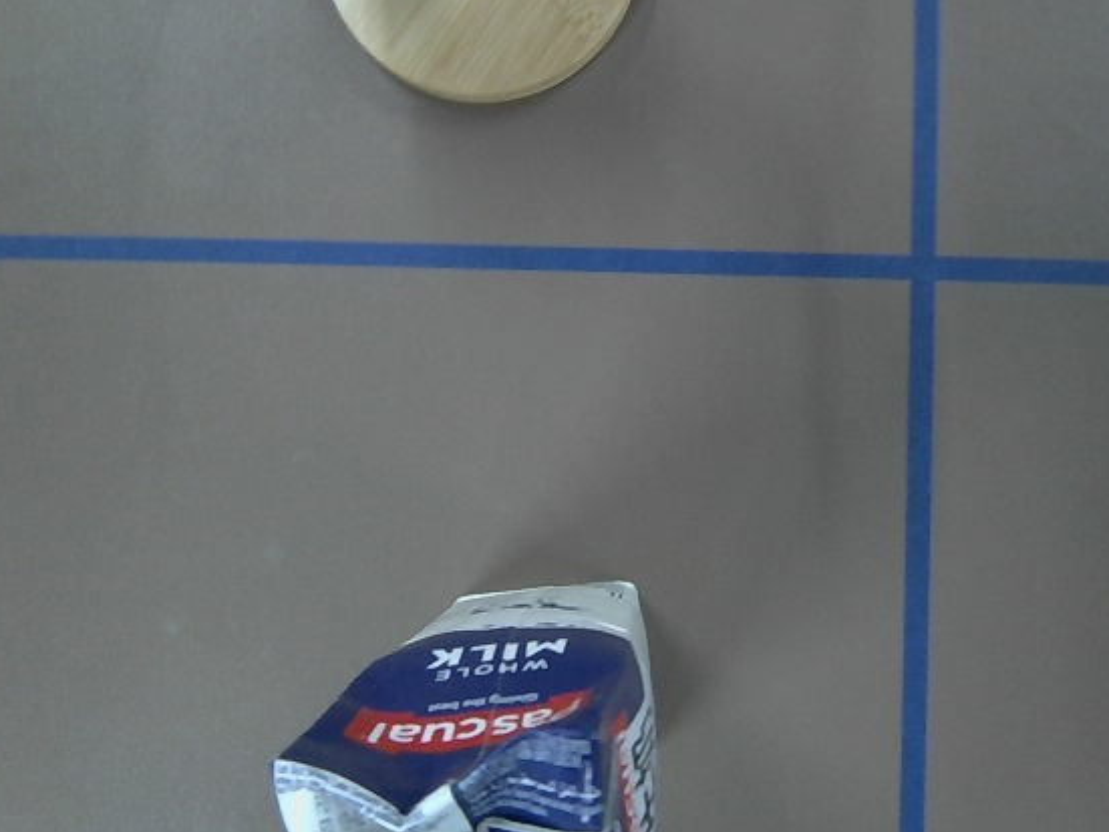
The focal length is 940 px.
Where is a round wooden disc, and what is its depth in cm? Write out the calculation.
Position in the image: (467, 39)
Edges: (359, 40), (608, 40)
Size in pixels = 608 - 359 = 249 px
True size ≈ 10.1 cm
Depth = focal length * true size / size in pixels = 940 * 10.1 / 249 = 38.1 cm
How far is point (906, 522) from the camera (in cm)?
37.9
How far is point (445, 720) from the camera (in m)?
0.221
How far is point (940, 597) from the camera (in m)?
0.378
